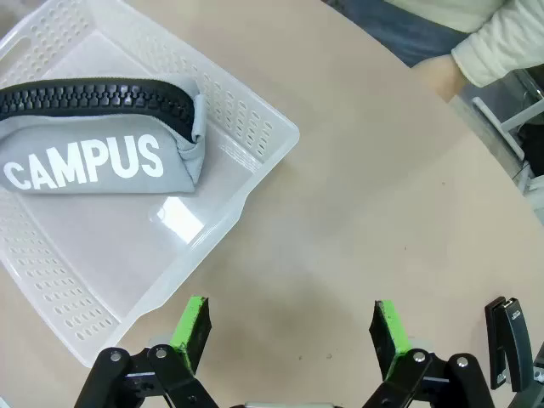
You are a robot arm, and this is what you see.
depth of the black stapler located at (507, 340)
No need to be exact. Tell me briefly.
Roughly 209 millimeters.
Give the depth of the spot at (70, 354) relative to the camera. No need to be exact. Tell me briefly.
Somewhere near 239 millimeters.
Quick one: depth of the spot at (49, 248)? No need to be exact. Tell me briefly.
243 millimeters from the camera.
What's the depth of the spot at (374, 359) in this frame? No need to be exact. Answer in a sentence.
The camera is 230 millimeters from the spot at (374, 359).
